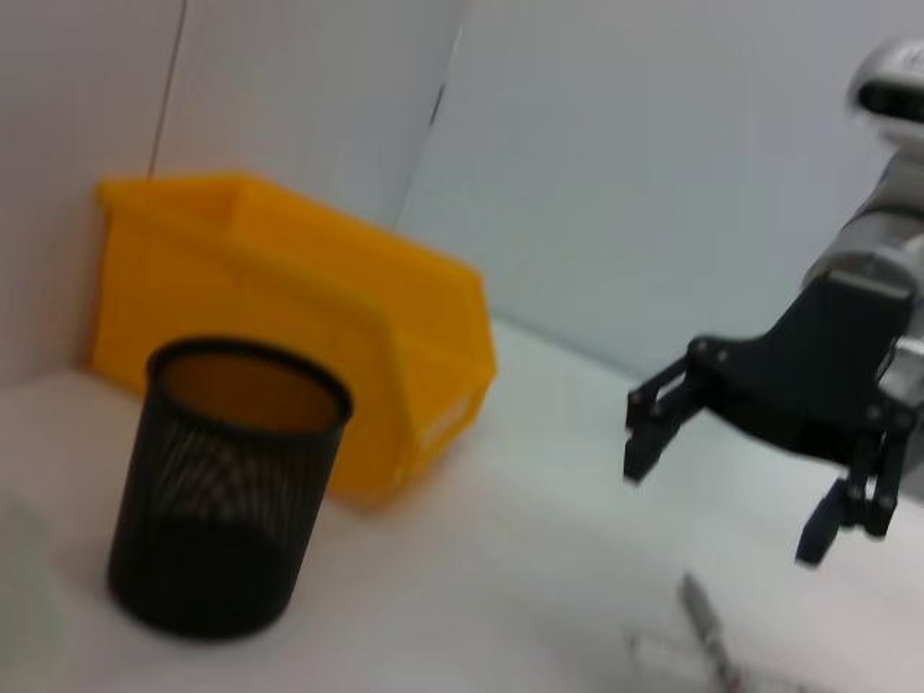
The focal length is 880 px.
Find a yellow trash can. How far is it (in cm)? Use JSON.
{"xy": [233, 256], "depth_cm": 46.0}
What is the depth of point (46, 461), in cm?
43.1
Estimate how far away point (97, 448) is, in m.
0.455
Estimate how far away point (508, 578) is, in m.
0.465
